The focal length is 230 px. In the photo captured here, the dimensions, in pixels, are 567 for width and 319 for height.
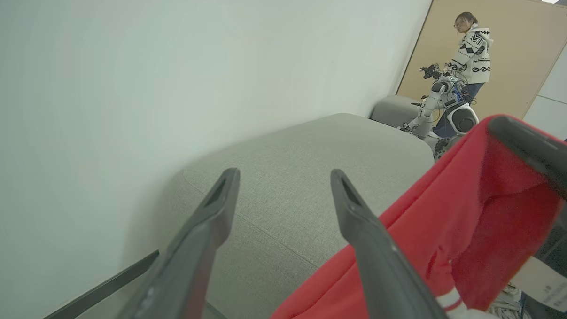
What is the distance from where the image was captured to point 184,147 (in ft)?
1.744

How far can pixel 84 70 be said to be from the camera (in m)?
0.315

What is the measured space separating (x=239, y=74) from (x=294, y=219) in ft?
1.273

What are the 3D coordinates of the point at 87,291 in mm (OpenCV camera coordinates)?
(-426, 288, 455)

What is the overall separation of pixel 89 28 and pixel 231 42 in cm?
27.0

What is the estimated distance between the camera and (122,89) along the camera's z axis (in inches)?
14.54

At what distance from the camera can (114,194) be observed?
16.97 inches

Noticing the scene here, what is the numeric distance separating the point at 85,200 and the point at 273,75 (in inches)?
21.31

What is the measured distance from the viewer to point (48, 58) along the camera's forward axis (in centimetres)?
27.7

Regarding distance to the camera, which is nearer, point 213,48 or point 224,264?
point 224,264

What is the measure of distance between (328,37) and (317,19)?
118mm

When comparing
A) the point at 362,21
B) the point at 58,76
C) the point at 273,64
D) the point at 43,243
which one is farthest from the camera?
the point at 362,21

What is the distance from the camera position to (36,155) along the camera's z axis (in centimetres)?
30.5

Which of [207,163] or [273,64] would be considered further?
[273,64]

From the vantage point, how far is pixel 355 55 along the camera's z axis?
1098 millimetres

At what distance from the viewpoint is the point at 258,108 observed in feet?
2.268

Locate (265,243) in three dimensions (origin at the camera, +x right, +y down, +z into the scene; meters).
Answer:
(-0.029, 0.135, 0.360)

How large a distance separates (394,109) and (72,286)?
74.22 inches

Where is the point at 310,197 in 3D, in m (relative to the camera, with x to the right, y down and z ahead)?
(0.052, 0.072, 0.431)

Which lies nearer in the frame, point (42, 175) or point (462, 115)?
point (42, 175)

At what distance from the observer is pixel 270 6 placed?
551 mm

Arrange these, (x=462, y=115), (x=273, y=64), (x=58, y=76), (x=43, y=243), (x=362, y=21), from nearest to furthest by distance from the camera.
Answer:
(x=58, y=76) < (x=43, y=243) < (x=273, y=64) < (x=362, y=21) < (x=462, y=115)

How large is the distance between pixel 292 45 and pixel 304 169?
1.334ft
